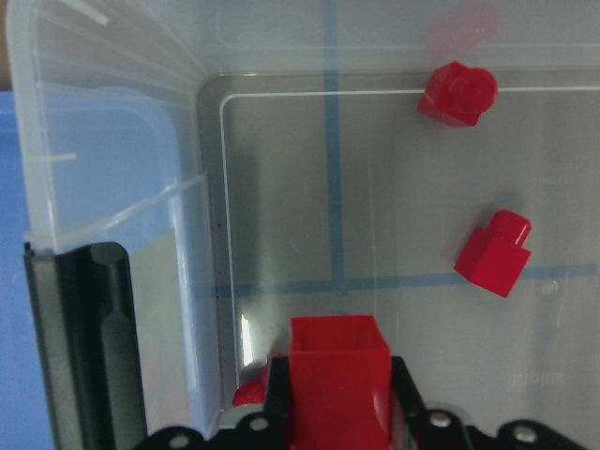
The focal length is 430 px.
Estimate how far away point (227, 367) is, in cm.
33.7
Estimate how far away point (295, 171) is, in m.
0.31
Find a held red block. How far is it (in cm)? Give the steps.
Location: (340, 380)
Edges: (290, 382), (391, 382)
Apparent span = 391 - 290 = 101 px
True span ≈ 3.1 cm
Depth = focal length * true span / apparent span = 430 * 3.1 / 101 = 13.2 cm
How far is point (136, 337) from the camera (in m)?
0.16
